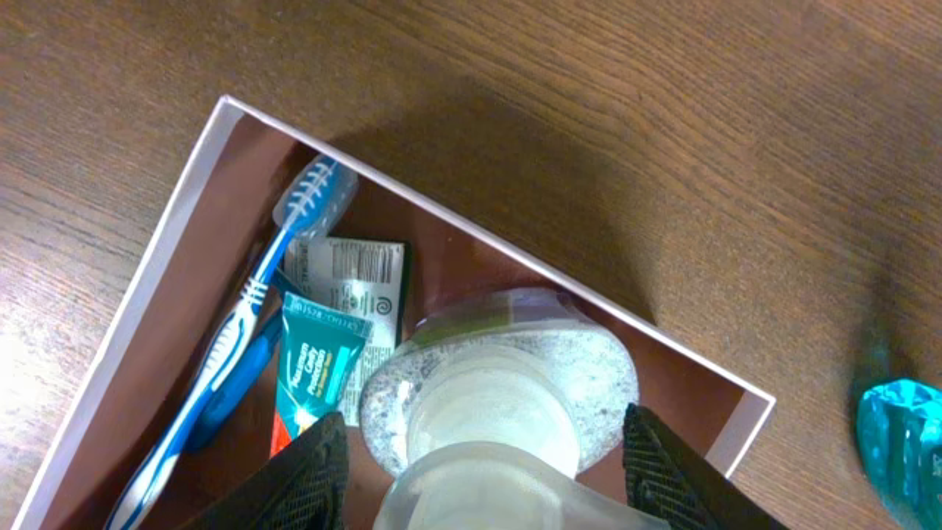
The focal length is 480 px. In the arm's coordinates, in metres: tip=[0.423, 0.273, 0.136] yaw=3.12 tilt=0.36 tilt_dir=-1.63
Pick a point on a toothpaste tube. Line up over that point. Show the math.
Toothpaste tube: at (326, 336)
Where the gripper would land: (464, 312)
Offset right in the picture ≈ -0.052 m
Offset up in the picture ≈ 0.002 m
Picture right, in the arm's axes = (cos(yaw), sin(yaw)) = (cos(3.12), sin(3.12)) = (-1.000, 0.022)
Picture up, in the arm's axes = (-sin(yaw), cos(yaw)) = (-0.022, -1.000)
Move = offset right × picture right + offset up × picture up = -0.052 × (-1.000, 0.022) + 0.002 × (-0.022, -1.000) = (0.052, -0.003) m
Goal = tip + move = (0.423, 0.273) + (0.052, -0.003) = (0.475, 0.270) m
Distance to move = √(0.052² + (-0.003)²) = 0.052 m
Lined up to begin with (within 0.02 m)? 0.052 ≥ 0.02, so no
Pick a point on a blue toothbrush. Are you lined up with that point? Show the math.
Blue toothbrush: at (318, 189)
Where the gripper would land: (464, 312)
Offset right in the picture ≈ -0.056 m
Offset up in the picture ≈ 0.057 m
Picture right, in the arm's axes = (cos(yaw), sin(yaw)) = (cos(3.12), sin(3.12)) = (-1.000, 0.022)
Picture up, in the arm's axes = (-sin(yaw), cos(yaw)) = (-0.022, -1.000)
Move = offset right × picture right + offset up × picture up = -0.056 × (-1.000, 0.022) + 0.057 × (-0.022, -1.000) = (0.055, -0.058) m
Goal = tip + move = (0.423, 0.273) + (0.055, -0.058) = (0.478, 0.215) m
Distance to move = √(0.055² + (-0.058)²) = 0.080 m
Lined up (within 0.02 m)? 0.080 ≥ 0.02, so no
